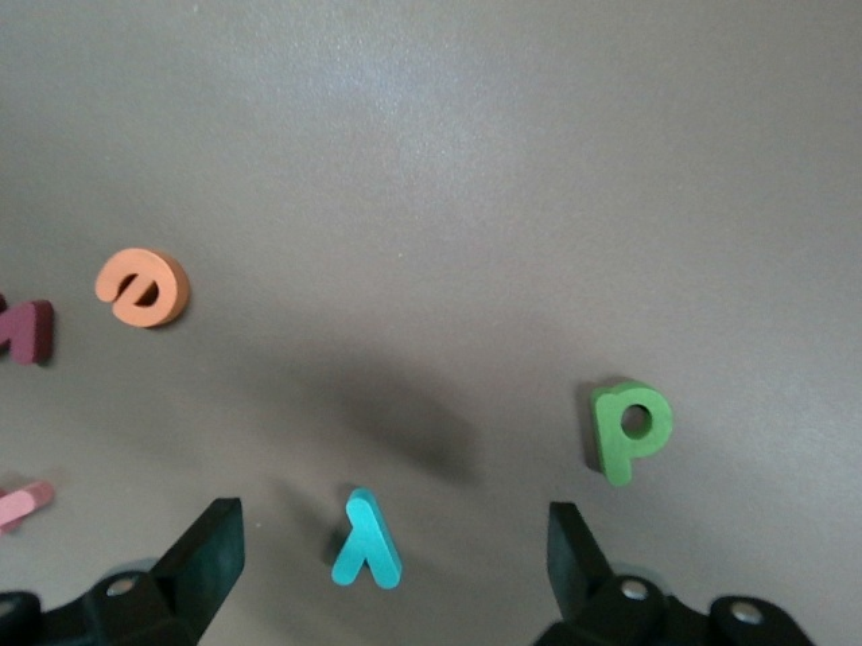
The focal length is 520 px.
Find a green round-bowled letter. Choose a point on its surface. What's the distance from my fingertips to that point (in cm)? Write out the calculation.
Where the fingertips would meet: pixel (400, 514), depth: about 16.4 cm
Green round-bowled letter: pixel (617, 444), depth: about 17.1 cm
Forward = object depth - fingertip depth = 17.1 - 16.4 = 0.7 cm
Right of the fingertips: about 7.1 cm
Down from the fingertips: about -2.0 cm
Straight-line distance = sqrt(forward^2 + right^2 + down^2) = sqrt(0.7^2 + 7.1^2 + (-2.0)^2) = 7.4 cm
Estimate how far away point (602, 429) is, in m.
0.171
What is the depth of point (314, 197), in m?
0.171
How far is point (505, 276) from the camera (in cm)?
17.3
